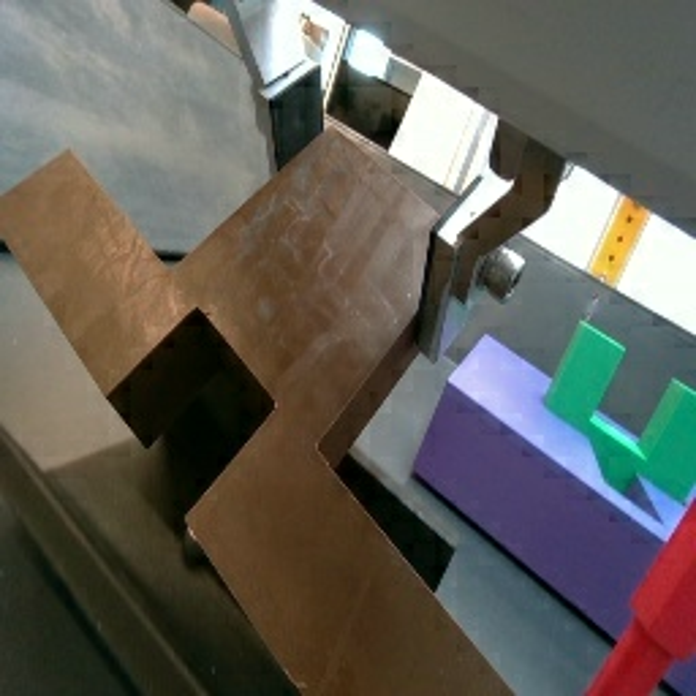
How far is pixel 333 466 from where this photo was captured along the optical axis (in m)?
0.119

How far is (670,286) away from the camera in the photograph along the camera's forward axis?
20.92 inches

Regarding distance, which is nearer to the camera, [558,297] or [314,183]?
[314,183]

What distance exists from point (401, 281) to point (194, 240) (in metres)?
0.301

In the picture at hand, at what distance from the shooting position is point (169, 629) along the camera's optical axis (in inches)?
4.75

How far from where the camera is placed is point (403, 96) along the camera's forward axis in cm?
248.7

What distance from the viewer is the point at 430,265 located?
0.348ft

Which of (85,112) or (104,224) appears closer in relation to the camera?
(104,224)

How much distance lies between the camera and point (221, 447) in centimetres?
17.6

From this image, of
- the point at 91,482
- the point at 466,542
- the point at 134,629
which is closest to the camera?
the point at 134,629

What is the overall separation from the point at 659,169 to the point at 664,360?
53.5 cm

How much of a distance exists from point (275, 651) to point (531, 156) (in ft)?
0.298

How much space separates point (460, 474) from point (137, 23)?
1.281 feet

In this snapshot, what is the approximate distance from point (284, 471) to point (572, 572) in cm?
21.1

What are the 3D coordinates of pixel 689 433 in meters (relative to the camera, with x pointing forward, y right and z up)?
(0.289, 0.240, -0.044)

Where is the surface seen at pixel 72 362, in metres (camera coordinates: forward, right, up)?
(0.200, -0.128, -0.006)

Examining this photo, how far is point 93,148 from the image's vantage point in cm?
30.4

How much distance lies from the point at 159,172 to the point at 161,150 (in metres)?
0.019

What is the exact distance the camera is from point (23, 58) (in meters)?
0.272

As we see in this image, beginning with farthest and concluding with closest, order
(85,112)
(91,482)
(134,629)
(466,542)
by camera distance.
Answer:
(85,112) > (466,542) > (91,482) > (134,629)

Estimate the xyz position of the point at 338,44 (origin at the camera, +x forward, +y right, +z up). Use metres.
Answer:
(2.530, -0.011, 1.363)

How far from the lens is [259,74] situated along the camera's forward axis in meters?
0.125

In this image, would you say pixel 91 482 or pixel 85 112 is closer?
pixel 91 482
